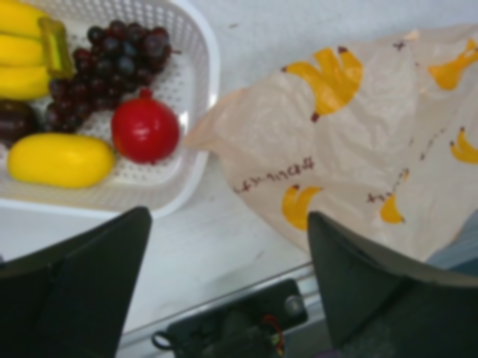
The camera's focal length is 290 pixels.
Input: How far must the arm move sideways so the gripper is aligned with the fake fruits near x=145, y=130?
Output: Probably 9.5 centimetres to the left.
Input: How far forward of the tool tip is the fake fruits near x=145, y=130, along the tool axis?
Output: Estimated 15.7 centimetres.
